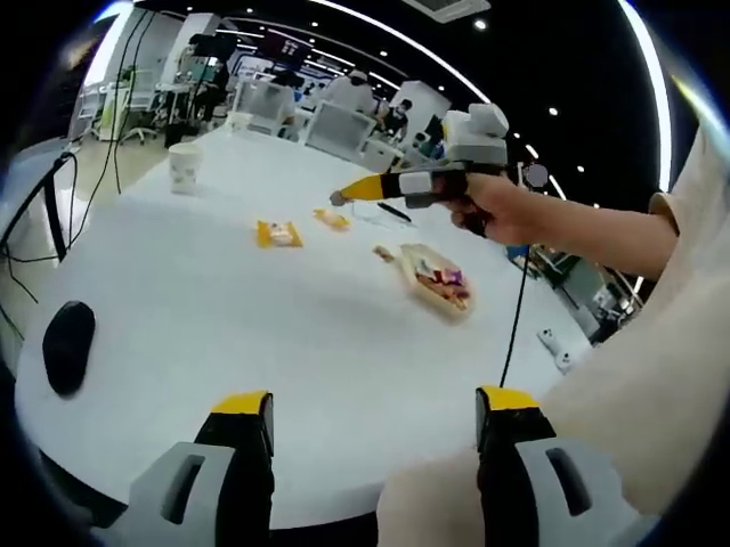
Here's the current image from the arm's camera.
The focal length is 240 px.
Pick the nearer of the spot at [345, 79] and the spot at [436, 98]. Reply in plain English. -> It looks like the spot at [345, 79] is nearer.
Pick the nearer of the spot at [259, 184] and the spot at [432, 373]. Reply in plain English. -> It looks like the spot at [432, 373] is nearer.
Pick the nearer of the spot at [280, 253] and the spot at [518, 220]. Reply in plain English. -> It looks like the spot at [518, 220] is nearer.
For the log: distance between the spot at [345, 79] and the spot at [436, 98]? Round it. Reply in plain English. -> I get 4.20 m.
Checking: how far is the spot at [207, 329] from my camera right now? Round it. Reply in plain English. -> Close to 0.21 m.
